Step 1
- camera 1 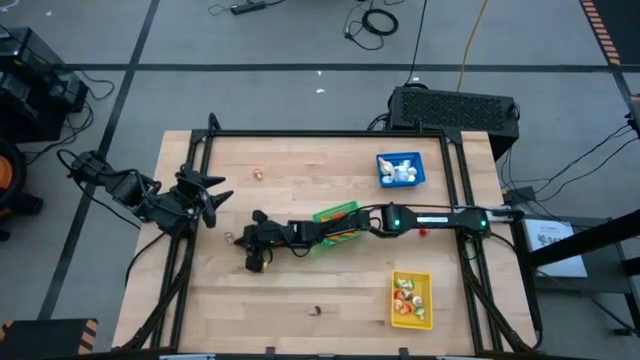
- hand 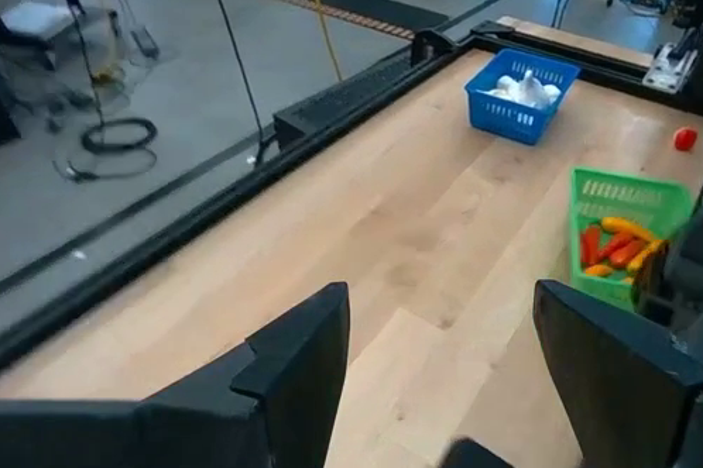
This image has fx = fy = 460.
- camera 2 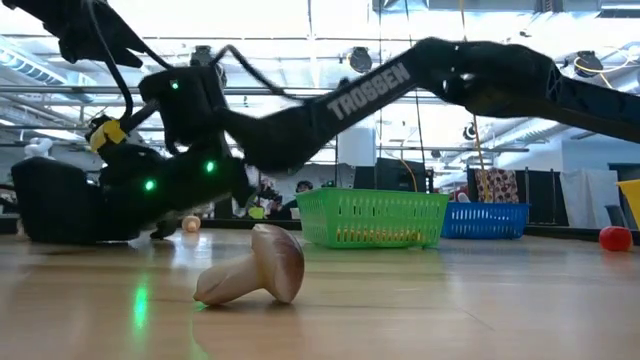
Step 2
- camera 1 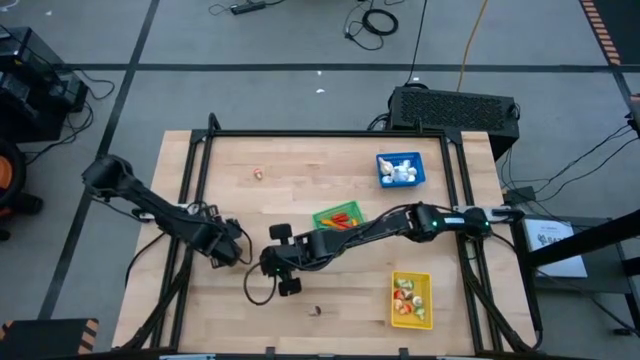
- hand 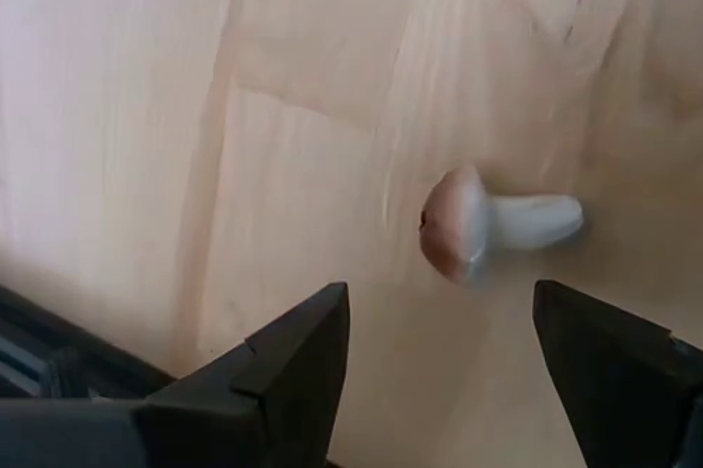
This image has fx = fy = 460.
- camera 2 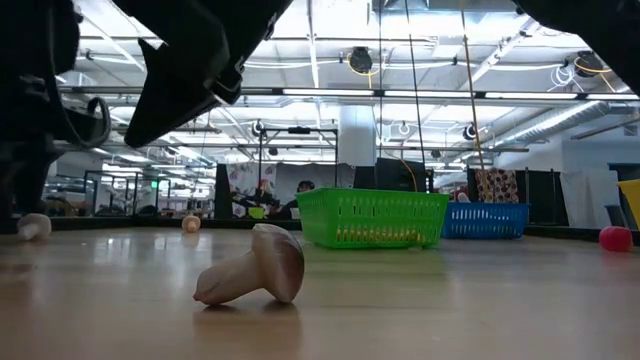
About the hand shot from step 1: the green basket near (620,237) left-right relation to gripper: right
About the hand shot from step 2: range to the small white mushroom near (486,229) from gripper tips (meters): 0.022
